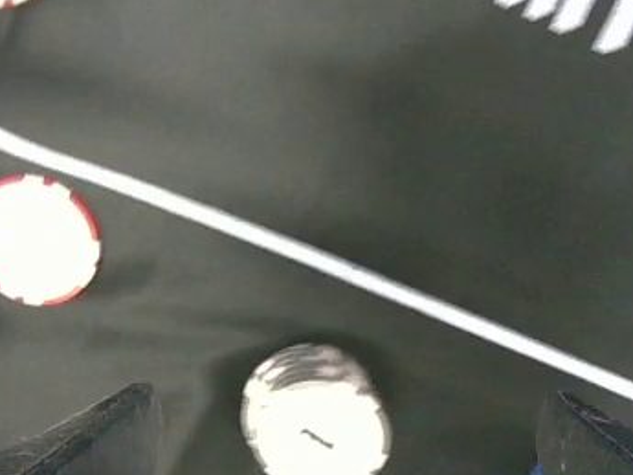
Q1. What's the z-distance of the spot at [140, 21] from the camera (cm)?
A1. About 20.8 cm.

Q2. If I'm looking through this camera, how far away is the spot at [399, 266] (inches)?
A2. About 8.7 in.

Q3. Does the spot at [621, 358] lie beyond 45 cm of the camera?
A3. No.

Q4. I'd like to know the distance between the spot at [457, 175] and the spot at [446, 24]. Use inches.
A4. About 1.6 in.

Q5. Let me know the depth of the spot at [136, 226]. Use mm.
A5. About 225 mm.

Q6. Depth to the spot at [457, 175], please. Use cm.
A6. About 21.1 cm.

